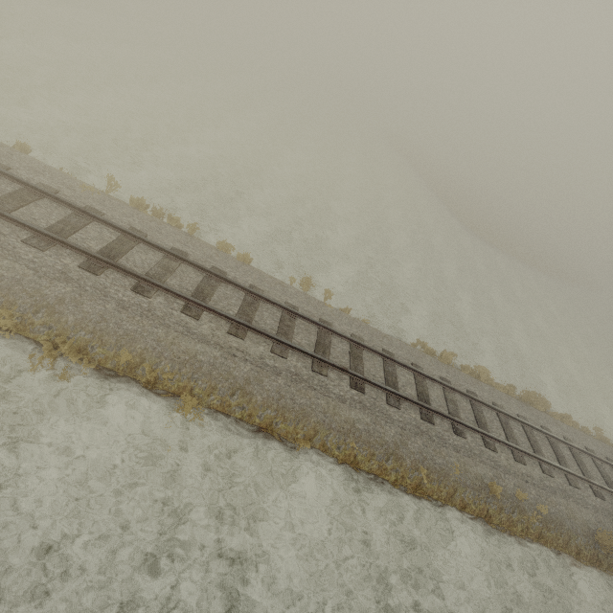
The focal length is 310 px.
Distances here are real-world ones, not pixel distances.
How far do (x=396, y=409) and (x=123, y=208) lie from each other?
1167 cm

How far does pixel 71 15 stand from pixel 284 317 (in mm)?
32446

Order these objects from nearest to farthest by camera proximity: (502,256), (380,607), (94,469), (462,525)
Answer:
1. (94,469)
2. (380,607)
3. (462,525)
4. (502,256)

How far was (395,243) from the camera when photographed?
76.2ft

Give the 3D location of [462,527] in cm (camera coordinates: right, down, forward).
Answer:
(476, 676, 938)

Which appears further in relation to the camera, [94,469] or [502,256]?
[502,256]

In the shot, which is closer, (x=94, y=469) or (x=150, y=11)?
(x=94, y=469)

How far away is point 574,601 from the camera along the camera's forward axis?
9.44 m

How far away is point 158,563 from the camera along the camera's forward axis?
5.85 metres

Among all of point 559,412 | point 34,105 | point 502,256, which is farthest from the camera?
point 502,256

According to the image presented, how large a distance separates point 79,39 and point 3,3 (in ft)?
13.7

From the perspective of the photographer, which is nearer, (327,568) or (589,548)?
(327,568)

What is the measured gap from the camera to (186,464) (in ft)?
23.6

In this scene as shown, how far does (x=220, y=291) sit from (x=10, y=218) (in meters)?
5.67

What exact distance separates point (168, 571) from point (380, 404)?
22.3ft

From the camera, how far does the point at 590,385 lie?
22.7 meters

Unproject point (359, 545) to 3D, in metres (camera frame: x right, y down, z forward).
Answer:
(1.34, 6.01, 7.71)

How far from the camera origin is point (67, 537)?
554cm

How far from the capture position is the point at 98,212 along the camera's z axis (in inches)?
386

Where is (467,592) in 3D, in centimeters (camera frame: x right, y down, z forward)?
(429, 760, 815)
